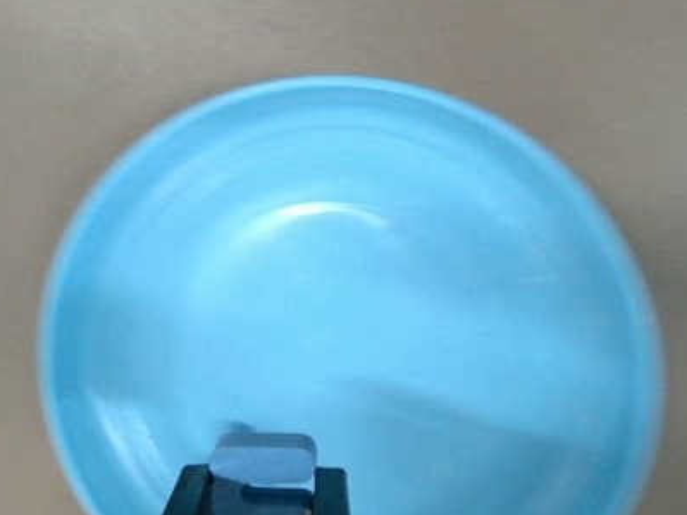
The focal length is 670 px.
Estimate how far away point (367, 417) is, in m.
0.239
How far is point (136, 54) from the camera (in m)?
0.232
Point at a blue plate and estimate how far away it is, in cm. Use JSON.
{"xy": [353, 262], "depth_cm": 22.9}
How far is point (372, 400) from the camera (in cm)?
23.7
